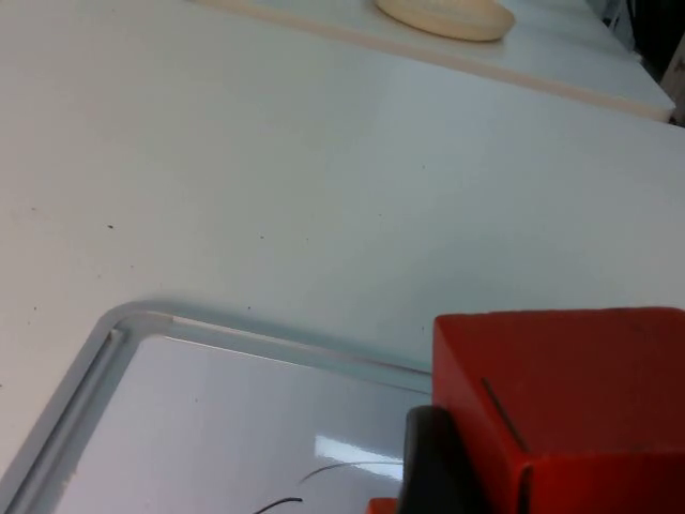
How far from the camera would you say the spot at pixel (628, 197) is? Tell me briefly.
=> Around 485 millimeters.
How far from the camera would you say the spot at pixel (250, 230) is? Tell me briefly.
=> Around 350 millimeters.
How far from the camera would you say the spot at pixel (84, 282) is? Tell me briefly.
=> Around 290 millimeters.
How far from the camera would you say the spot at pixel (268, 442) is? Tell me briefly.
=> Around 235 millimeters.
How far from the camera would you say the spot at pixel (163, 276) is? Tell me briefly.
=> Around 304 millimeters.
